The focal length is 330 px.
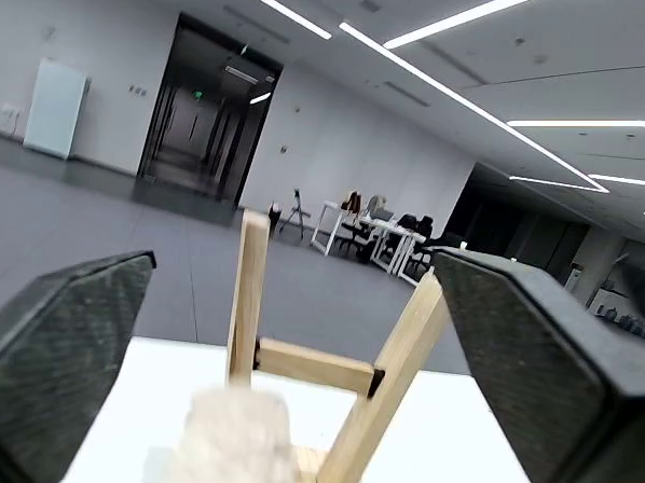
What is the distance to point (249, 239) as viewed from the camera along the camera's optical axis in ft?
0.778

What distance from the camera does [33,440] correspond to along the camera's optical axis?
0.062 m

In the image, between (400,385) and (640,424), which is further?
(400,385)

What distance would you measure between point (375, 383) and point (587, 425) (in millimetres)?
248

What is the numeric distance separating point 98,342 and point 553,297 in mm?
104

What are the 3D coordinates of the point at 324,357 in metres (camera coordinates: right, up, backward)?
(0.001, -0.102, -0.283)

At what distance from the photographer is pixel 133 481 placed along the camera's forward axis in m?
0.272

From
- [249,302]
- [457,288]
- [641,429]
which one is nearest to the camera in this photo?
[641,429]

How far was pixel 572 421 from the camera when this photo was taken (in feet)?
0.211

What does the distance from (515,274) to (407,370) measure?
232 millimetres

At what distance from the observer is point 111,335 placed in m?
0.082

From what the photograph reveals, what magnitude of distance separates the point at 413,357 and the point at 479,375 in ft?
0.678

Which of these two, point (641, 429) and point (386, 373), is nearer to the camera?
point (641, 429)

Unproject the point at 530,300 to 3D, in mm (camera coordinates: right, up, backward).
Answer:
(44, -12, -70)

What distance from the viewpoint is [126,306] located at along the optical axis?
0.088 metres

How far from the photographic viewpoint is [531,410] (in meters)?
0.072

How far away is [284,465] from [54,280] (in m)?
0.202

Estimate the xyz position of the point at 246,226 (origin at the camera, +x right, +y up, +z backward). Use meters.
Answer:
(-0.055, 0.010, -0.233)

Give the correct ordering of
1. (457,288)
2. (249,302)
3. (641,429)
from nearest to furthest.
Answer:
(641,429)
(457,288)
(249,302)

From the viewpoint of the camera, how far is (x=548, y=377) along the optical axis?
68 mm

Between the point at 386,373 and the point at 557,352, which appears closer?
the point at 557,352

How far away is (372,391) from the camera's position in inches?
11.52
